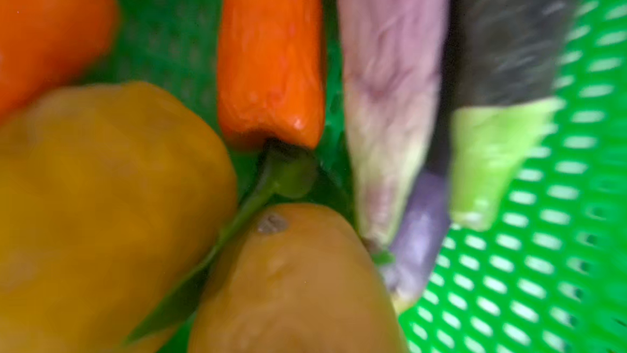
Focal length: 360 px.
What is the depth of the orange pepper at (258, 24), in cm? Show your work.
Physical span ≈ 2.9 cm
Opposite edges: (220, 24), (323, 25)
Span in pixels = √((323 - 220)² + (25 - 24)²) = 103 px
Distance from the camera = focal length × physical span / span in pixels = 360 × 2.9 / 103 = 10.1 cm
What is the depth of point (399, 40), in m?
0.089
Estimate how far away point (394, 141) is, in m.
0.097
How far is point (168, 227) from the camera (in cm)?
8.5
